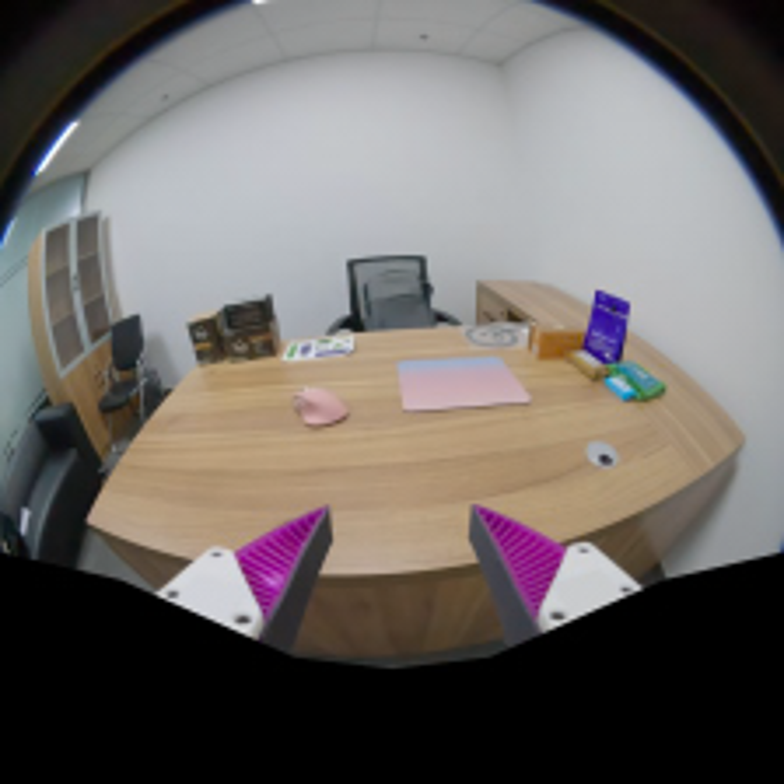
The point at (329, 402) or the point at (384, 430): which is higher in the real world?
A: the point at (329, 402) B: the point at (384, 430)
A: the point at (329, 402)
